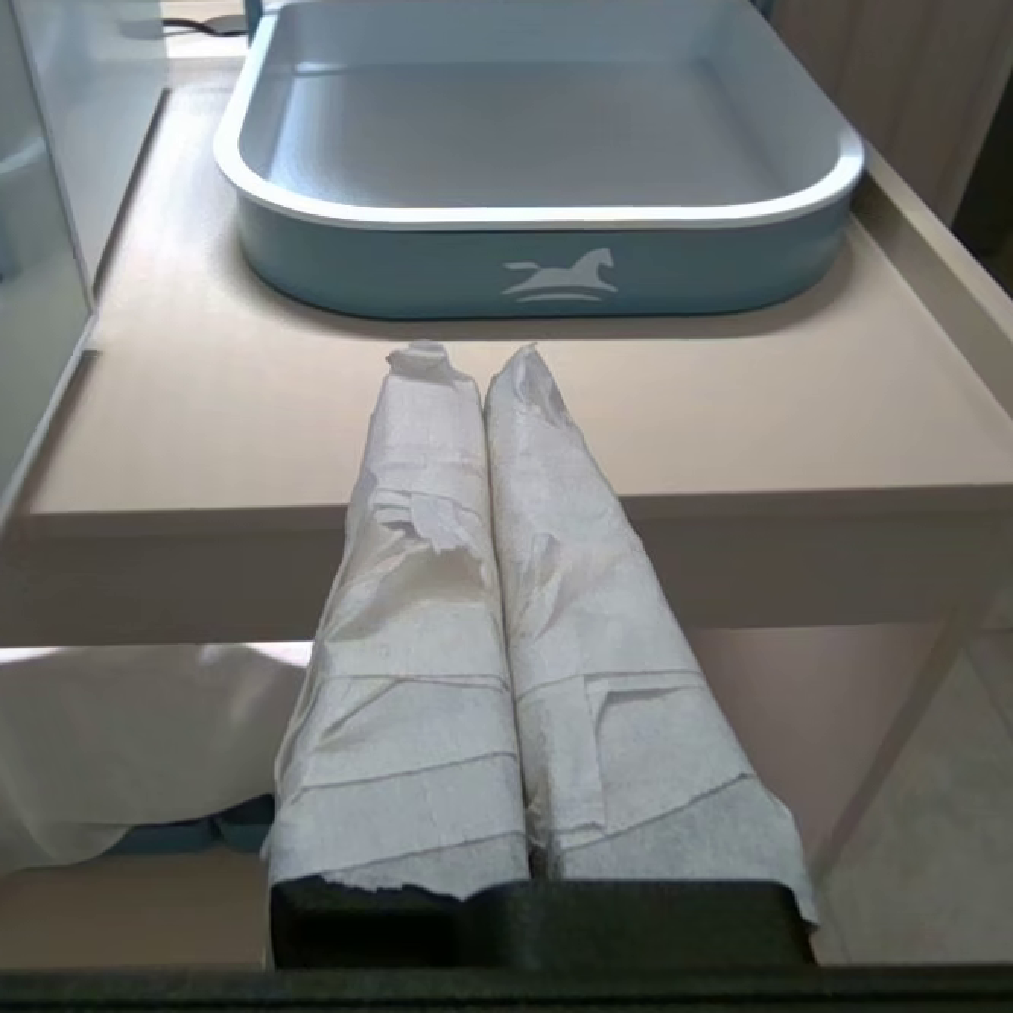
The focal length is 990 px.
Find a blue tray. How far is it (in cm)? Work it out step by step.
Position in the image: (542, 244)
Edge pixels: (217, 164), (863, 144)
Span in pixels = sqrt((863 - 217)^2 + (164 - 144)^2) = 646 px
Physical span: about 33.9 cm
Distance from the camera = focal length * physical span / span in pixels = 990 * 33.9 / 646 = 52.0 cm
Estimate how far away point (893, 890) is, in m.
1.175
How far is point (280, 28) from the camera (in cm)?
69.3
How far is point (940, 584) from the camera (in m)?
0.464
